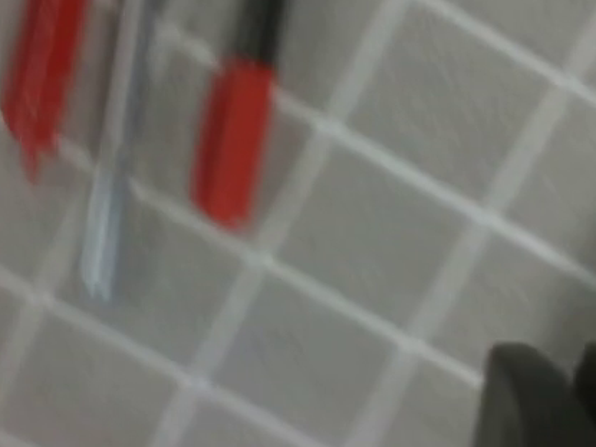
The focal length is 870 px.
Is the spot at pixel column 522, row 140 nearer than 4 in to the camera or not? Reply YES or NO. NO
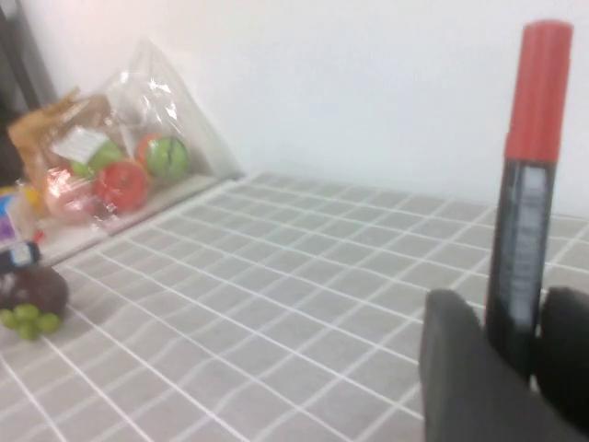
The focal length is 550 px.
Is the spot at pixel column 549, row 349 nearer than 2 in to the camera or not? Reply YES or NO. NO
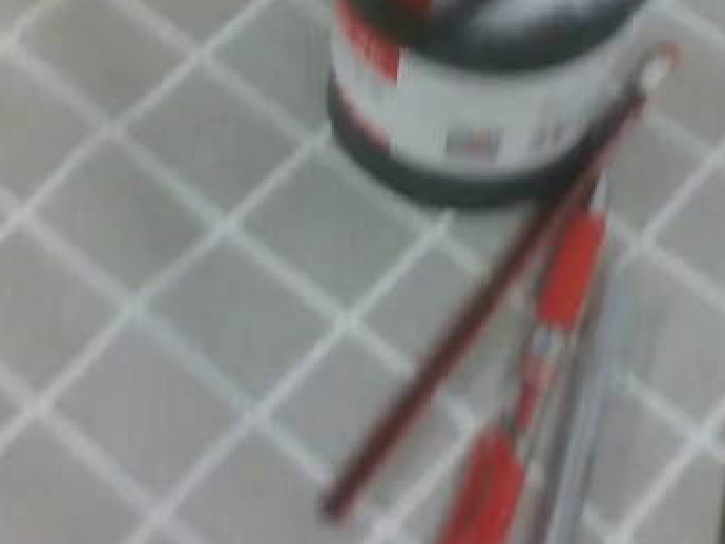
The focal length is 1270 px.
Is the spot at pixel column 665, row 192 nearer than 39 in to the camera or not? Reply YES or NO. YES
